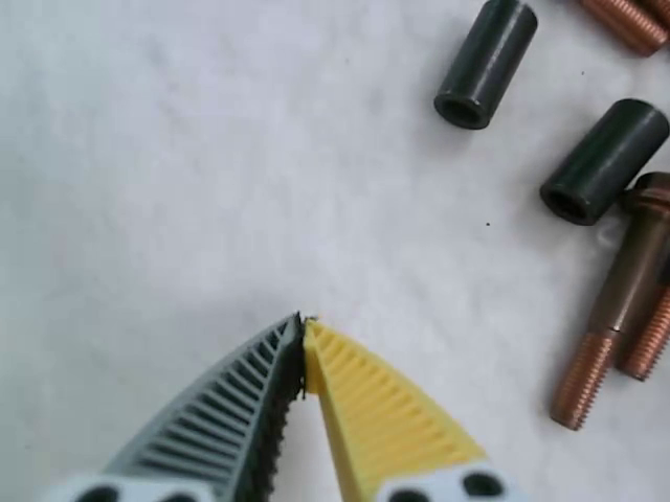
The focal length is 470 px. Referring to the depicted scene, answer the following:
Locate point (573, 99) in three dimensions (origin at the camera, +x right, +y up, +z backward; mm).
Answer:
(74, 48, -149)

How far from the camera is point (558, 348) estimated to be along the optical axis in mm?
139

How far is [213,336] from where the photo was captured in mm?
147

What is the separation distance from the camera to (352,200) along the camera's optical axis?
151mm

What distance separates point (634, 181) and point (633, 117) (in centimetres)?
2.1

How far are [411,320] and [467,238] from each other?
0.100 ft

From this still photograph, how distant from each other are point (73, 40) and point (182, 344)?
115mm

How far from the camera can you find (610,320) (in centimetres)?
13.4

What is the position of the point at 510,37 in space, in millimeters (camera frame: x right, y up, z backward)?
(50, 62, -136)

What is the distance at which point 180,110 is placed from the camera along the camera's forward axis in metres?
0.16

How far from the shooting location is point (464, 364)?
140mm

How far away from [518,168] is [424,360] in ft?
0.22

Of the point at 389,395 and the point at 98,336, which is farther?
the point at 98,336

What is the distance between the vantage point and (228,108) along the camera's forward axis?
0.519 ft

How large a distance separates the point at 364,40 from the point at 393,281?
81 millimetres

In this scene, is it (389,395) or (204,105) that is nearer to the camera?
(389,395)

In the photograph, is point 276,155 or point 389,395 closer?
point 389,395

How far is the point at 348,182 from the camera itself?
0.15 meters

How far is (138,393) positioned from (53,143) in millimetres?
90

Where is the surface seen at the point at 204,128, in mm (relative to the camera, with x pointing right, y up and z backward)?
(-44, 42, -158)

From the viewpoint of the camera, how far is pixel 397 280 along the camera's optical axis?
0.15m
